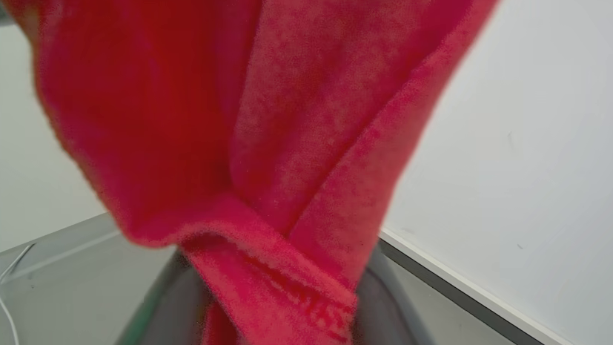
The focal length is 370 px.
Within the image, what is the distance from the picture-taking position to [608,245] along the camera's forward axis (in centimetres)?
55.1

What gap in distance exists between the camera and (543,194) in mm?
604

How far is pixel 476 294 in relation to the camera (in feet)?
2.37

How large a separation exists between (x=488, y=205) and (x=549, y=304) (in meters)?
0.20

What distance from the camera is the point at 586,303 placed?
1.969 ft

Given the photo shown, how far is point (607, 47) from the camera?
484 mm

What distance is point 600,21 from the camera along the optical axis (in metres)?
0.48

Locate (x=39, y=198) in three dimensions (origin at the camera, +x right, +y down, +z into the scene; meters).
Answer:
(-0.500, 0.049, 0.643)

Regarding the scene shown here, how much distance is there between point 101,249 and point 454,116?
2.424 feet

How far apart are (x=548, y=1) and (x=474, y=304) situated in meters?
0.54

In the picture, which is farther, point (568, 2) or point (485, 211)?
point (485, 211)

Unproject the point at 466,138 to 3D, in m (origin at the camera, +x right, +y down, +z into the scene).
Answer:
(0.291, -0.063, 0.678)

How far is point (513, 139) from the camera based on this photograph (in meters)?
0.62

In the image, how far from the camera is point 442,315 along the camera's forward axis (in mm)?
723

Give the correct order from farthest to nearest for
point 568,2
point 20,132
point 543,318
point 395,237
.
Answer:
point 395,237, point 543,318, point 20,132, point 568,2

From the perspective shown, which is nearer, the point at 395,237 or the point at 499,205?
the point at 499,205

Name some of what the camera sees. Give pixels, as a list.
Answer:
- clothing (256,97)

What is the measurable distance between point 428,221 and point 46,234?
78.8cm
